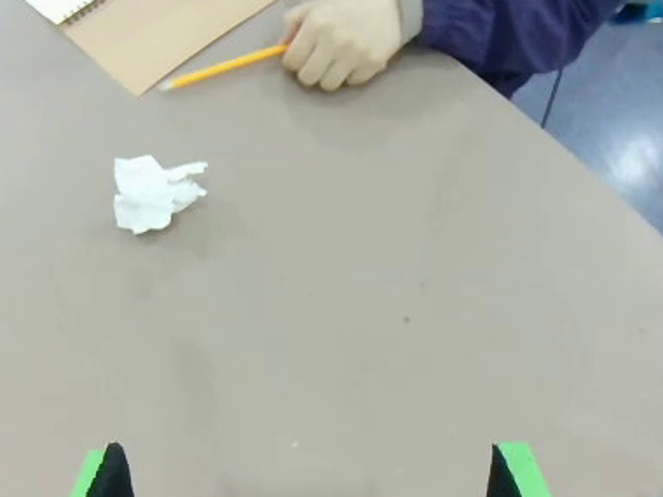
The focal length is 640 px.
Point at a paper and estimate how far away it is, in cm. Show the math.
Pixel: (154, 190)
Opposite edges: (116, 195), (203, 195)
Span in the image = 203 − 116 = 87 px
Actual span ≈ 7.3 cm
Depth = focal length × actual span / span in the image = 640 × 7.3 / 87 = 53.7 cm
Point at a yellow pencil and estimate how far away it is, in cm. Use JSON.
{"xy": [192, 77], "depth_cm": 55.7}
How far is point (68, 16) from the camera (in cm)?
58.7
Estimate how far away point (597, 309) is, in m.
0.504
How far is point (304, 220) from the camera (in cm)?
51.9
